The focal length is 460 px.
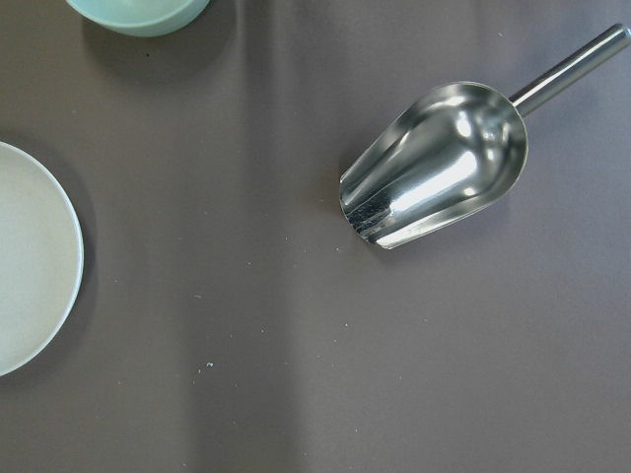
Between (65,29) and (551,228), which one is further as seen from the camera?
(65,29)

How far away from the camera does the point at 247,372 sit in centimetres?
38.1

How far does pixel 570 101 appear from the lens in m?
0.38

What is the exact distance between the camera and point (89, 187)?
1.294ft

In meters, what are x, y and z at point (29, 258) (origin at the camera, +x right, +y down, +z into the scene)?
(-0.247, 0.020, 0.390)

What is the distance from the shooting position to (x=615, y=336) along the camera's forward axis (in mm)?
368

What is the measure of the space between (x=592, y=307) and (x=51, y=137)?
1.571 ft

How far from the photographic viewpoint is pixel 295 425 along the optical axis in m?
0.38

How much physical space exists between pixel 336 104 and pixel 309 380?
23.3cm

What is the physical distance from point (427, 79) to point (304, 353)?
252 mm

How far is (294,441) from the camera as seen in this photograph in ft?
1.24

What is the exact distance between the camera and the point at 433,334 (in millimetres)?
375

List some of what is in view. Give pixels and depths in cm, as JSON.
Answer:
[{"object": "steel scoop", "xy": [439, 168], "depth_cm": 35.5}]

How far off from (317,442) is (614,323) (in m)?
0.26

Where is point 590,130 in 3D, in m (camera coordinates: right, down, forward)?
(0.226, -0.086, 0.376)

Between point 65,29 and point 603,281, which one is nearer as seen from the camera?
point 603,281

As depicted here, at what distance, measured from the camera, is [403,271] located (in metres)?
0.38
